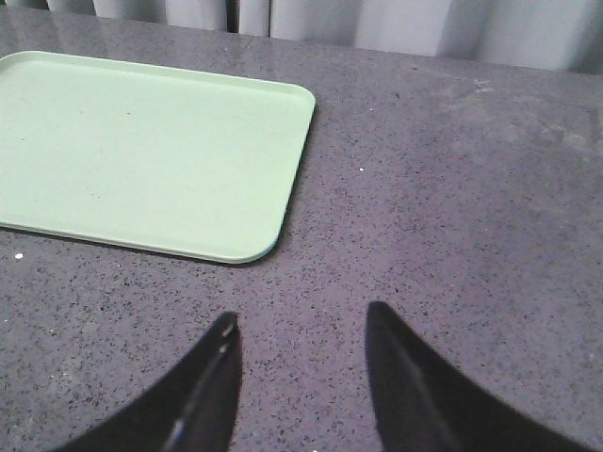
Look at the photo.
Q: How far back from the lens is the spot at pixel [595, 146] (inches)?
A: About 19.6 inches.
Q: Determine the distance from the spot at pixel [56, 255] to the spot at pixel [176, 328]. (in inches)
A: I'd say 4.7 inches.
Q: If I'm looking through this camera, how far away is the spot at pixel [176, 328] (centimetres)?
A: The depth is 32.4 centimetres.
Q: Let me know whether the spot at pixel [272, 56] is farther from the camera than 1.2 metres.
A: No
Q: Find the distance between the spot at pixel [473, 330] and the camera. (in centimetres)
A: Roughly 33.2 centimetres.
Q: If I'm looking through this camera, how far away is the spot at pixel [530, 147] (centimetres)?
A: It's roughly 49.2 centimetres from the lens.
